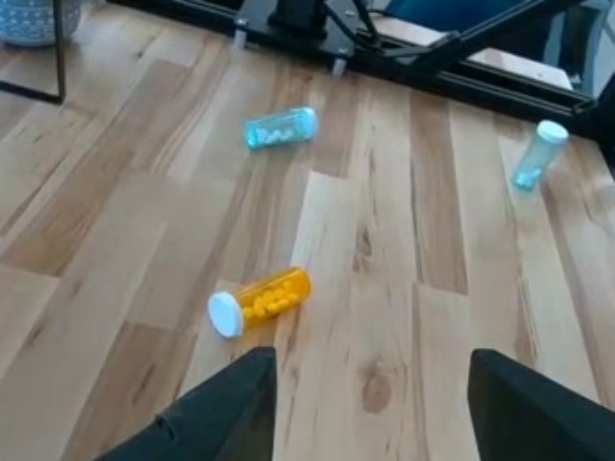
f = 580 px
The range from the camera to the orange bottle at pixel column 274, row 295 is 359 mm.
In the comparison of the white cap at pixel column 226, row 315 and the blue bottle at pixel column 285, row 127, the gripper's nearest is the white cap.
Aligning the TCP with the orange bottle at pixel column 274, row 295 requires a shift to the left.
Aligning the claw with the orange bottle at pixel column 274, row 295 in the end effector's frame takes 46 mm left and 78 mm down.
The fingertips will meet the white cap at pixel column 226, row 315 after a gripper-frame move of 72 mm left, 82 mm down and 214 mm forward.
